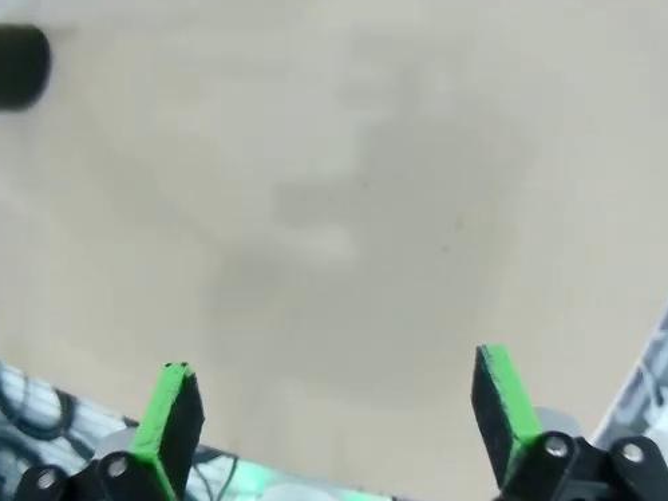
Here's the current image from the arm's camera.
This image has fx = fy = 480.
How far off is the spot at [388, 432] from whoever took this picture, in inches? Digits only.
16.6
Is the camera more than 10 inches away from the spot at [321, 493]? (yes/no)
yes
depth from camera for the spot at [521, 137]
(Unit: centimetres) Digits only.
33.4
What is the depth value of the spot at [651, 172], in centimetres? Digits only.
33.1
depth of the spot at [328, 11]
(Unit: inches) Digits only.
12.5
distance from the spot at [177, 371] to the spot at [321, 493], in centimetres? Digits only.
58.6
